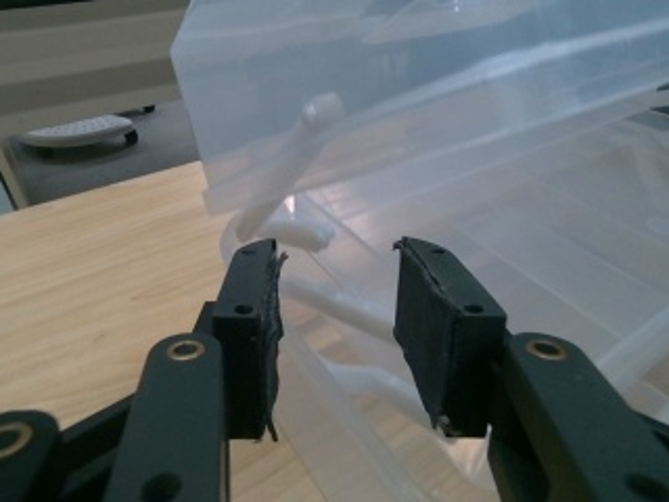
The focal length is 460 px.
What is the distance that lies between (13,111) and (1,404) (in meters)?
1.192

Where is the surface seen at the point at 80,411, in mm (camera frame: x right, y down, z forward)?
(-150, 94, 253)

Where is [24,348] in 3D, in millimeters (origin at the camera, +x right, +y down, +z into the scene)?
(-208, 65, 284)

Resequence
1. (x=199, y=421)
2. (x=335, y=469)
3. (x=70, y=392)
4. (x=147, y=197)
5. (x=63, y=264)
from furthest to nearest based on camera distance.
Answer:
(x=147, y=197)
(x=63, y=264)
(x=70, y=392)
(x=335, y=469)
(x=199, y=421)

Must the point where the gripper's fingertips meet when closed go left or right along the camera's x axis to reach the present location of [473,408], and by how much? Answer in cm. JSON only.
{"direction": "right", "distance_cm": 2.5}

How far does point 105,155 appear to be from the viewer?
172.8 centimetres

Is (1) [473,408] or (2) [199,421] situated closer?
(2) [199,421]

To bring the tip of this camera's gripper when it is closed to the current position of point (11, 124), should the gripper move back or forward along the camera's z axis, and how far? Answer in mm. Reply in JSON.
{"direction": "forward", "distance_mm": 1030}

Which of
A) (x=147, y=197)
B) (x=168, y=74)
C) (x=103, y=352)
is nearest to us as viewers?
(x=103, y=352)

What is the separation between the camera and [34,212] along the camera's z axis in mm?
409

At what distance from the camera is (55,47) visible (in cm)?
112.0

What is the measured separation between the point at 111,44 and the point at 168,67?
17.2 centimetres

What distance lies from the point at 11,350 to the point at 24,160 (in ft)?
5.812

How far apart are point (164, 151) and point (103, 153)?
243mm

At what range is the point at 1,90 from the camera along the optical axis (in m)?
1.090

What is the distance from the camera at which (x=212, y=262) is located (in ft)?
1.198

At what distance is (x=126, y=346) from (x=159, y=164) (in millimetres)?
1542

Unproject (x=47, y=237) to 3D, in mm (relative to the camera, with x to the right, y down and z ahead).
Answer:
(-255, -12, 379)

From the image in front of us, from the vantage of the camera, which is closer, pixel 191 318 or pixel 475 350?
pixel 475 350

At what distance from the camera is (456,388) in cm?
8.0

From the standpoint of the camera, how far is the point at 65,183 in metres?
1.561

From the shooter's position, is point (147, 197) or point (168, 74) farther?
point (168, 74)

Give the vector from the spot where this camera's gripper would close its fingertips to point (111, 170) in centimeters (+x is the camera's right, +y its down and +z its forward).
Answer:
(-84.1, -31.3, 152.9)

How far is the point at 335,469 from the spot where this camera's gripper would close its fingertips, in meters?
0.165

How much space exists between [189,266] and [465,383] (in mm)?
313

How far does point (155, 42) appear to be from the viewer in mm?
1271

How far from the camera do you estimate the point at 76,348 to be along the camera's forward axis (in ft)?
0.943
